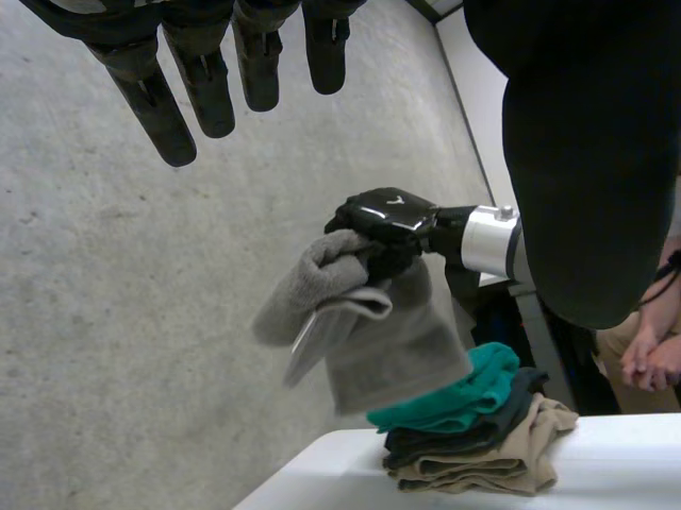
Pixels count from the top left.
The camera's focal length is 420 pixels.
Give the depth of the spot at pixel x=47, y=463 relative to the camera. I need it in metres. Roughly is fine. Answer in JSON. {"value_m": 0.56}
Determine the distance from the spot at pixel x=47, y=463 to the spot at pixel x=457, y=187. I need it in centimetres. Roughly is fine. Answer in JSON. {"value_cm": 203}
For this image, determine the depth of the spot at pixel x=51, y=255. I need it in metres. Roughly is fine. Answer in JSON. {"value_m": 0.63}
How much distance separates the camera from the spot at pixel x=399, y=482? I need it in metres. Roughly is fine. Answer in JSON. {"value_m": 0.62}
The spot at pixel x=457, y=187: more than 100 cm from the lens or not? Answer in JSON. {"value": true}
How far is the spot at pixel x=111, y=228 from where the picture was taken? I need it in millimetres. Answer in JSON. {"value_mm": 715}
